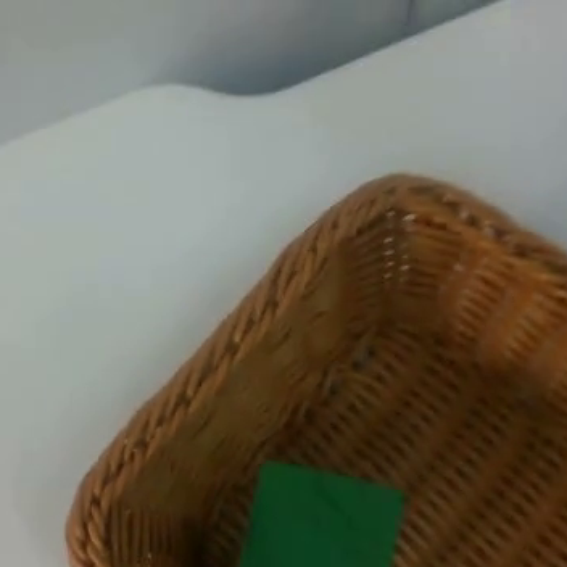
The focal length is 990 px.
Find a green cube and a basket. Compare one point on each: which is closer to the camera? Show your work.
Green cube: pixel (316, 556), depth ≈ 32.0 cm
Basket: pixel (424, 350), depth ≈ 38.7 cm
Comparison: 32.0 < 38.7
Answer: green cube
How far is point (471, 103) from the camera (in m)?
0.431
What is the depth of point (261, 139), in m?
0.435
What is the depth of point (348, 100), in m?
0.437
